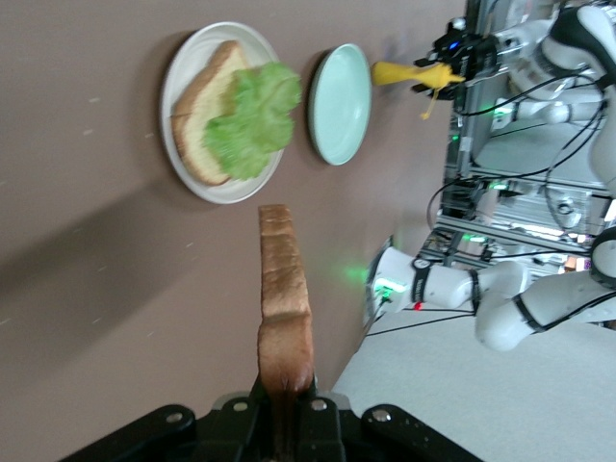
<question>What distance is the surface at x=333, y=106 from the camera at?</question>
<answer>Somewhere near 0.662 m.</answer>
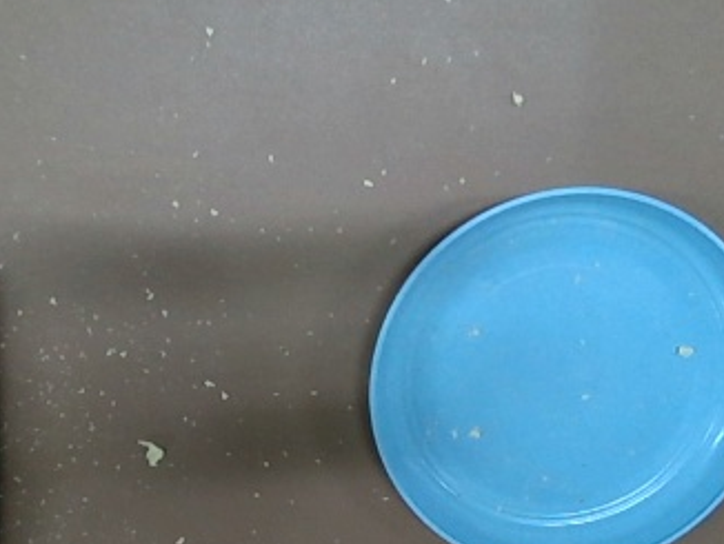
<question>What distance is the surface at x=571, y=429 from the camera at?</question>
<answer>Somewhere near 0.446 m.</answer>
